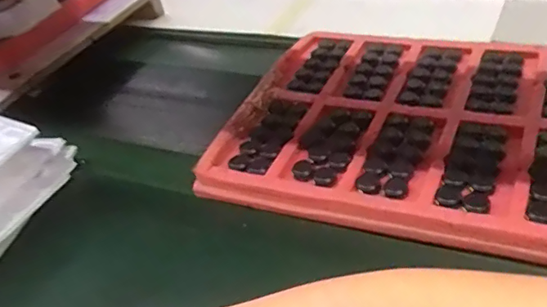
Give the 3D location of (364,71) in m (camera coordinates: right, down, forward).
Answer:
(0.142, -0.128, 0.811)

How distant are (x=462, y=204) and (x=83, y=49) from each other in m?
0.790

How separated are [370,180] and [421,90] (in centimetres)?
19.6

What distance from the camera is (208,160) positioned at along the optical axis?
0.711 m

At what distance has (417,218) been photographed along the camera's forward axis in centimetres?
56.9

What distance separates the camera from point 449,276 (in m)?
0.298

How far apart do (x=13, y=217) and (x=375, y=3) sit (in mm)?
846

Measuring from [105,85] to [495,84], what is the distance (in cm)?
78.3

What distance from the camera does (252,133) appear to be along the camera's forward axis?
29.54 inches

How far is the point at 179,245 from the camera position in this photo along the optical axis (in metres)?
0.702

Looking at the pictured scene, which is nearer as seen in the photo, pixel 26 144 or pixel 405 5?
pixel 26 144

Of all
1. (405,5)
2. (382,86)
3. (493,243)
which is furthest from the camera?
(405,5)

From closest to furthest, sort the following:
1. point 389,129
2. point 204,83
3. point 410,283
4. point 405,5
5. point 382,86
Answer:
point 410,283
point 389,129
point 382,86
point 204,83
point 405,5

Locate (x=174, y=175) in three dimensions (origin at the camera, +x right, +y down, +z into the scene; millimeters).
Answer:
(-150, 35, 833)

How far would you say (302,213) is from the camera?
0.642m

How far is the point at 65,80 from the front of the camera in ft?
3.549

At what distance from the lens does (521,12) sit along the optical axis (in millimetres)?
921

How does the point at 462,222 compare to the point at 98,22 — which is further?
the point at 98,22

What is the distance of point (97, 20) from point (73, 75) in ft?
0.669

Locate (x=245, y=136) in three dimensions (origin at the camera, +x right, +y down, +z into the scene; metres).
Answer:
(-0.038, -0.024, 0.747)

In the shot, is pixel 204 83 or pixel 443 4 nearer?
pixel 204 83

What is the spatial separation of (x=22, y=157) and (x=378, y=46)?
21.40 inches

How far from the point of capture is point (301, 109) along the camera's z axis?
77.1 cm
